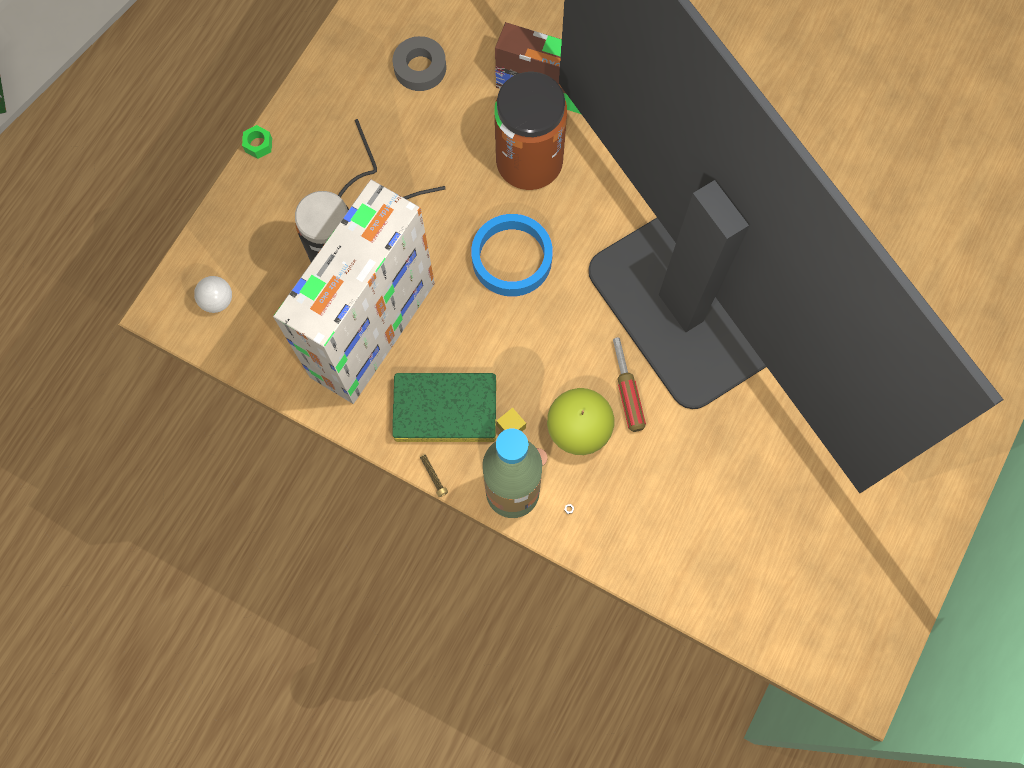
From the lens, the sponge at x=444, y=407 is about 1.3 m away.
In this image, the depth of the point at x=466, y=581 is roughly 2.0 m.
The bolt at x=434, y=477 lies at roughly 1.3 m from the camera.
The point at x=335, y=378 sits 1.2 m from the camera.
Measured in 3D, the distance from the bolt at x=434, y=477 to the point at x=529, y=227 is 0.3 m.
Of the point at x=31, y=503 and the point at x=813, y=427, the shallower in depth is the point at x=813, y=427.
